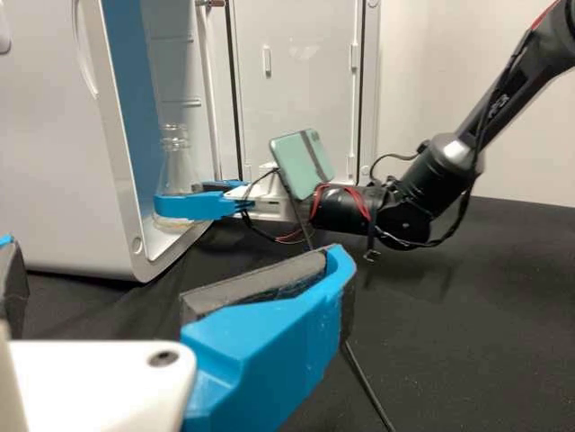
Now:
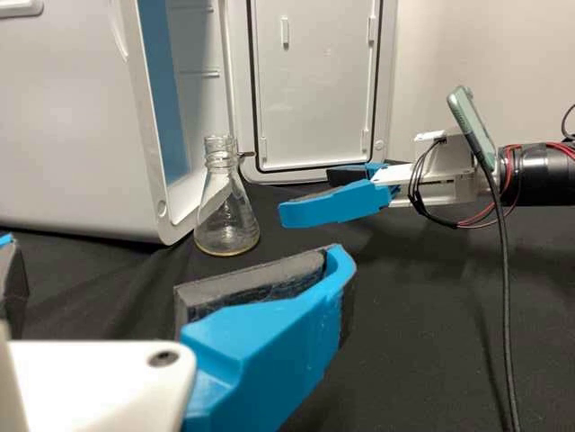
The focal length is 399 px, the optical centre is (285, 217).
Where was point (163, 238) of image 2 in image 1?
[138, 275]
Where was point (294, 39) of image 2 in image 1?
[276, 67]
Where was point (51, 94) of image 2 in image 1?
[20, 131]
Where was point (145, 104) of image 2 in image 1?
[118, 141]
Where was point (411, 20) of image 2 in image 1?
[394, 46]
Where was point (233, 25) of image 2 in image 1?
[214, 55]
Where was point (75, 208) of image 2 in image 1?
[47, 246]
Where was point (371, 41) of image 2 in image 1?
[354, 68]
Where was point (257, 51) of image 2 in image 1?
[239, 80]
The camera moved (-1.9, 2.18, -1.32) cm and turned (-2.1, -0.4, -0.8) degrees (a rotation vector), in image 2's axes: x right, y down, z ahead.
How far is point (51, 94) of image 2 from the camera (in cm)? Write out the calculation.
Same point in image 1: (20, 131)
Lens distortion: too large to triangulate
Depth ~ 41.2 cm
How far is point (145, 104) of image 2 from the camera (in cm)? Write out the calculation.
Same point in image 1: (118, 141)
Lens distortion: small
Without the rotation = (118, 141) rotated by (2.1, 0.4, 0.8) degrees = (121, 124)
Disparity in x = 121 - 145 = -24 px
Pixels from centre = 121 - 285 = -164 px
Depth = (focal length * move right - pixels from centre * move ahead) / disparity = (399 * (-1.9) - (-164) * (-1.32)) / (-24) = (-758.1 - 216.48) / (-24) = -974.58 / (-24) = 40.6 cm
